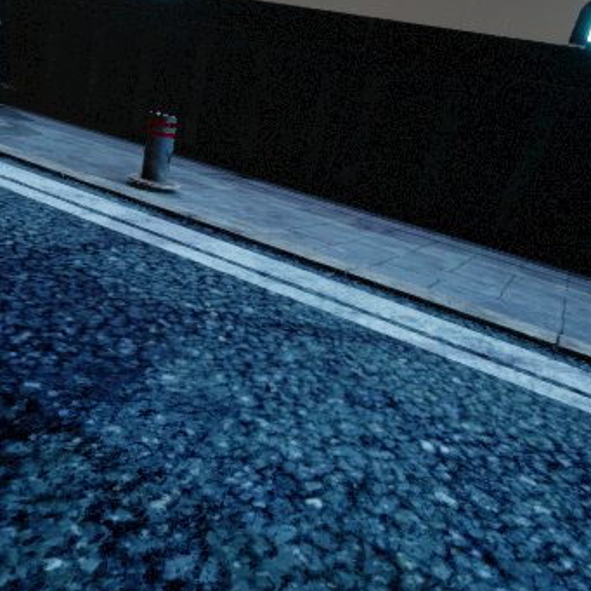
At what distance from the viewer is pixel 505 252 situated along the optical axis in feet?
20.6

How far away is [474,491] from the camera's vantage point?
152 cm

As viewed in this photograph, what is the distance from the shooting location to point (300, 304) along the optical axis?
2746 millimetres

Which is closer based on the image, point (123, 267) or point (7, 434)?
point (7, 434)

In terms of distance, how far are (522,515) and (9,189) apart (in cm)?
346

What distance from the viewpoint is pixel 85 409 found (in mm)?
1406

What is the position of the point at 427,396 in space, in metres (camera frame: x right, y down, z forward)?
(0.48, 0.38, 2.06)

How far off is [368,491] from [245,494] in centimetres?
34

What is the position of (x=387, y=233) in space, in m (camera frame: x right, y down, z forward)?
(0.87, -0.58, 5.60)

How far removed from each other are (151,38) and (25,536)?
26.0 feet

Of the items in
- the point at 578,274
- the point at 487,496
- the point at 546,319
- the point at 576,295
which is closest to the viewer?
the point at 487,496

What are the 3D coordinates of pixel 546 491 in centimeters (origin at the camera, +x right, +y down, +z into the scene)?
(72, 57, 162)

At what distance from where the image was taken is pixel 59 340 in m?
1.74

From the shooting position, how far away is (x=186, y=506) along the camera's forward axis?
1.15 m

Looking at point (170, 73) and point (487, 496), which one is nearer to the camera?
point (487, 496)

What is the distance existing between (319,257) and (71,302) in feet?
6.48

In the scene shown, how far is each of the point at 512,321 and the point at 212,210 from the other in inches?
95.3

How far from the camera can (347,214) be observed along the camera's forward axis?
20.4 feet

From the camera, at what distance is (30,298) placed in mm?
1995

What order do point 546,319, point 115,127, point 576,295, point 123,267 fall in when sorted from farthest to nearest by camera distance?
point 115,127, point 576,295, point 546,319, point 123,267

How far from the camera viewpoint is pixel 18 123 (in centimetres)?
700

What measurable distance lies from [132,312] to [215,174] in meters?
4.98

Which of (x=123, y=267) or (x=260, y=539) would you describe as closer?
(x=260, y=539)
